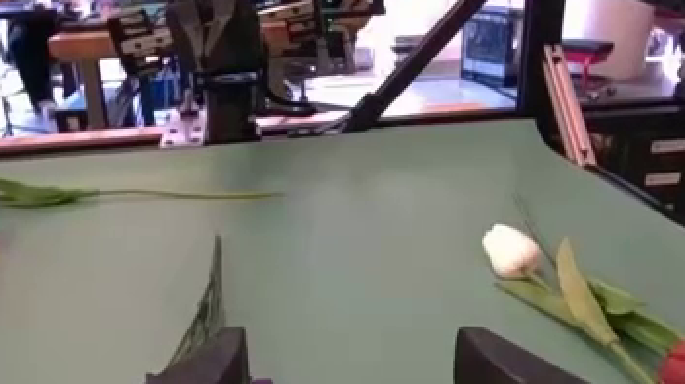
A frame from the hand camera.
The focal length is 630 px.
point column 334, row 250 vs point column 557, row 47 farther	Point column 557, row 47
camera depth of point column 106, row 92	203.5cm
foreground pick, point column 188, row 108 vs point column 282, row 344	Point column 282, row 344
point column 4, row 314 depth	41.8cm
point column 215, row 119 depth	73.4cm
